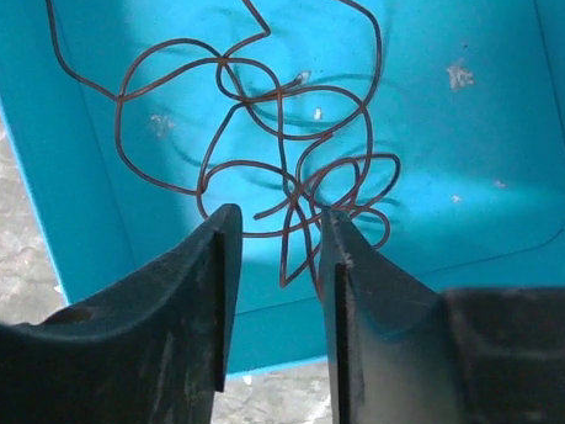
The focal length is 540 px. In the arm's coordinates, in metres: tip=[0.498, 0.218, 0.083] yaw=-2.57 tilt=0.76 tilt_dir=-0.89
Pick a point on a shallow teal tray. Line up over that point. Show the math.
Shallow teal tray: at (515, 212)
Going straight down, the gripper lands at: (306, 177)
Error right in the picture ≈ 0.083 m
Error up in the picture ≈ -0.013 m
Picture right, in the arm's axes = (cos(yaw), sin(yaw)) = (cos(-2.57), sin(-2.57)) = (-0.841, -0.541)
Picture up, in the arm's axes = (-sin(yaw), cos(yaw)) = (0.541, -0.841)
Move = error right × picture right + error up × picture up = 0.083 × (-0.841, -0.541) + (-0.013) × (0.541, -0.841) = (-0.077, -0.034) m
Goal = tip + move = (0.498, 0.218) + (-0.077, -0.034) = (0.421, 0.184) m
Length of the move = √((-0.077)² + (-0.034)²) = 0.084 m
Lined up to begin with (within 0.02 m)? 0.084 ≥ 0.02, so no
